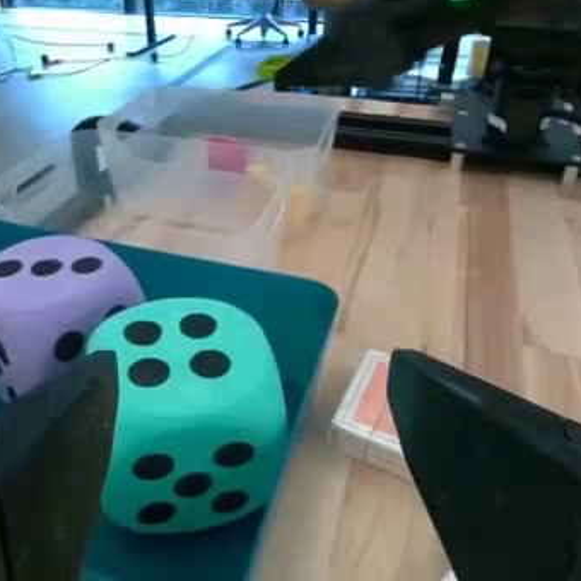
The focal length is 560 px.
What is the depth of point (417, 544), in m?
0.25
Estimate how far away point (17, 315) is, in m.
0.27
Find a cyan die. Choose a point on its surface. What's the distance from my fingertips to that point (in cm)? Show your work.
Where the fingertips would meet: at (263, 375), depth ≈ 11.0 cm
Cyan die: at (181, 412), depth ≈ 21.2 cm
Ahead = object depth - fingertip depth = 21.2 - 11.0 = 10.2 cm
Right of the fingertips ≈ -2.2 cm
Down from the fingertips ≈ 3.2 cm
Total distance = √(ahead² + right² + down²) = √(10.2² + (-2.2)² + 3.2²) = 10.9 cm
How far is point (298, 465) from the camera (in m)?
0.29
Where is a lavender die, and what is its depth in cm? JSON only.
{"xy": [41, 315], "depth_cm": 26.7}
